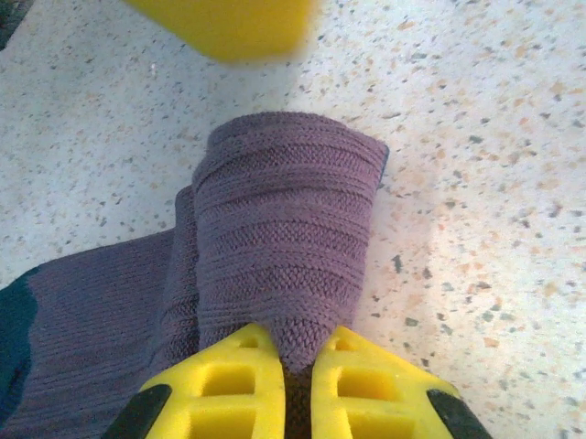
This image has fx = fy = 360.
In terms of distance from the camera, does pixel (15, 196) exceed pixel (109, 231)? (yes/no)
yes
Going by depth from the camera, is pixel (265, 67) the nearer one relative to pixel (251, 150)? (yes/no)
no
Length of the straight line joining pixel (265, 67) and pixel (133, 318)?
11.8cm
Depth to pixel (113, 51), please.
20.4cm
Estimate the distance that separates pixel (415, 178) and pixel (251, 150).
5.8cm
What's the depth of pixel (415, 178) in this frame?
11.9cm
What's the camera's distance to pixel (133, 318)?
13.0cm
